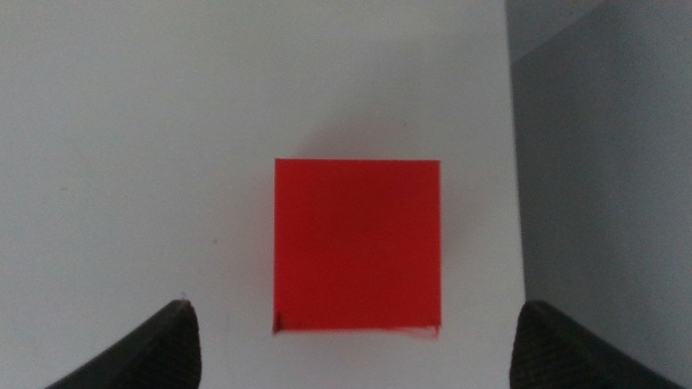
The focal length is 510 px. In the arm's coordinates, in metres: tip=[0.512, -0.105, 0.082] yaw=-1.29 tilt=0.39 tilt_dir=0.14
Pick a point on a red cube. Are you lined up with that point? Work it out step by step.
Red cube: at (359, 243)
Where the gripper would land: (343, 312)
Gap right in the picture ~ 0.005 m
Gap up in the picture ~ 0.020 m
Picture right, in the arm's axes = (cos(yaw), sin(yaw)) = (cos(-1.29), sin(-1.29)) = (0.277, -0.961)
Picture up, in the arm's axes = (-sin(yaw), cos(yaw)) = (0.961, 0.277)
Move = gap right * picture right + gap up * picture up = 0.005 * (0.277, -0.961) + 0.020 * (0.961, 0.277) = (0.021, 0.001) m
Goal = tip + move = (0.512, -0.105) + (0.021, 0.001) = (0.533, -0.104) m
Distance to move = sqrt(0.021**2 + 0.001**2) = 0.021 m
Lined up (within 0.02 m)? 0.021 >= 0.02, so no
